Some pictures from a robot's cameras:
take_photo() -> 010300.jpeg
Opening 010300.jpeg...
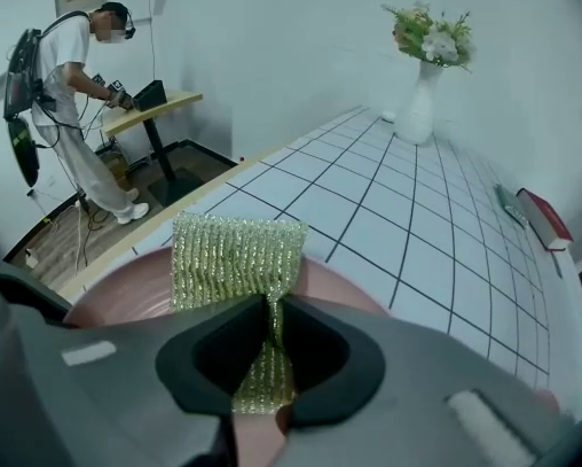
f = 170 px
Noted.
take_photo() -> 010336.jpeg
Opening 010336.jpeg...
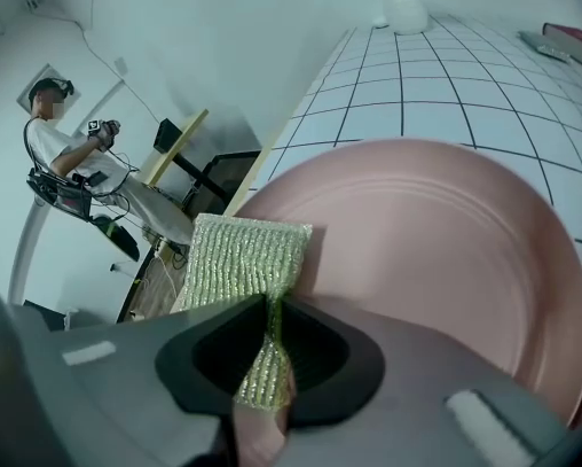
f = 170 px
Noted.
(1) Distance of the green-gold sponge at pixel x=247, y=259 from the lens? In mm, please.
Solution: 120
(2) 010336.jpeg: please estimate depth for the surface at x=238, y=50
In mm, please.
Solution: 593
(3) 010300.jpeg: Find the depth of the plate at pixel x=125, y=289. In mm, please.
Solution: 98
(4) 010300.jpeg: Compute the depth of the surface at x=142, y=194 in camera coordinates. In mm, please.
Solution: 1156
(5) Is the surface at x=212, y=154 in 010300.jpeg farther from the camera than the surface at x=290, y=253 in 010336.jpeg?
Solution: Yes
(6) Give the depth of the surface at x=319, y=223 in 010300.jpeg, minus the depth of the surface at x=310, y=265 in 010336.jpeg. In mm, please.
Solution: 60
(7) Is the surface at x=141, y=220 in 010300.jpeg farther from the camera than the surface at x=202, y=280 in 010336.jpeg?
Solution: Yes
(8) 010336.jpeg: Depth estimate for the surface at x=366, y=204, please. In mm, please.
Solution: 120
